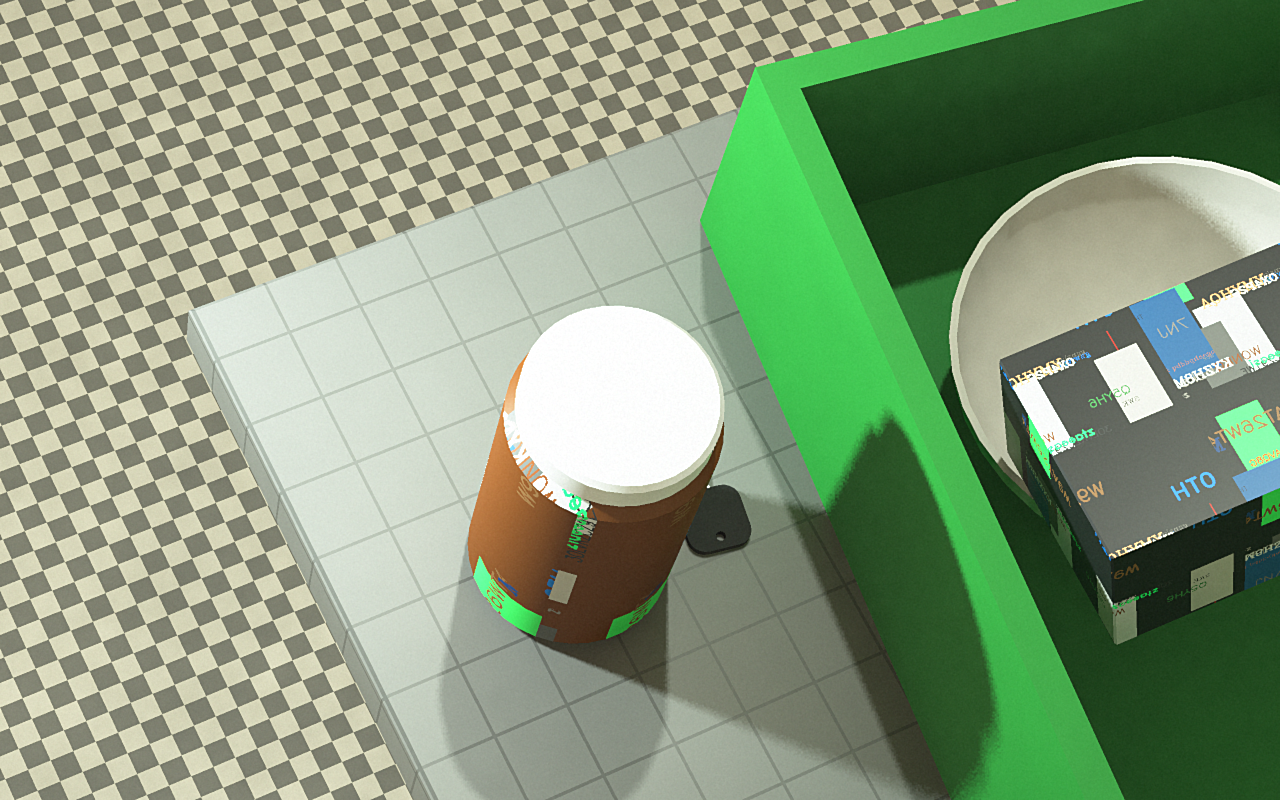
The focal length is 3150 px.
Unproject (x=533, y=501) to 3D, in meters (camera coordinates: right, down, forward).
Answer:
(-0.038, 0.036, 1.114)

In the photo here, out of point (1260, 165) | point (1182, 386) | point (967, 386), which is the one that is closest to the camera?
point (1182, 386)

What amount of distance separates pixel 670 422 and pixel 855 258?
0.371 ft

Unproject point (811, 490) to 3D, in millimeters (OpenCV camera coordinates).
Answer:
(68, 36, 1258)

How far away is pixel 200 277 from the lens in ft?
7.375

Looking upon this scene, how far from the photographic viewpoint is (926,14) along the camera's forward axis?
8.030ft

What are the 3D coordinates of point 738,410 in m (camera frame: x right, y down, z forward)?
(0.040, 0.004, 1.268)

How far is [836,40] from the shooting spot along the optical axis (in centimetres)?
242.3

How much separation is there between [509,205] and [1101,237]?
0.243 meters

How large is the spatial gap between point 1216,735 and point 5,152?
4.180 feet

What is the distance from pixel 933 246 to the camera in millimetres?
1313

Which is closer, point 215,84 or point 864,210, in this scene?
point 864,210

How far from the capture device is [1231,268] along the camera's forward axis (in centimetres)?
116.4

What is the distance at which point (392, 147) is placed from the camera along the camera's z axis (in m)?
2.319

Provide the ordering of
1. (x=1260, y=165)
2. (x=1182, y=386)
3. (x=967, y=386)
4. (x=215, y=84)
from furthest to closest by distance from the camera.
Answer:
(x=215, y=84)
(x=1260, y=165)
(x=967, y=386)
(x=1182, y=386)

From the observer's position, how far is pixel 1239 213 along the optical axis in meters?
1.283

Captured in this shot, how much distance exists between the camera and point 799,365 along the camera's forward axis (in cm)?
123.9

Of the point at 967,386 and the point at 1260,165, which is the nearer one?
the point at 967,386

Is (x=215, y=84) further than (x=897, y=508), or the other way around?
(x=215, y=84)

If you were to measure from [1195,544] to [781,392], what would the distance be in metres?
0.210

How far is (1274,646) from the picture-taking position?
1.257 meters

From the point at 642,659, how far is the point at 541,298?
159 mm

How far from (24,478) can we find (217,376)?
0.949 metres
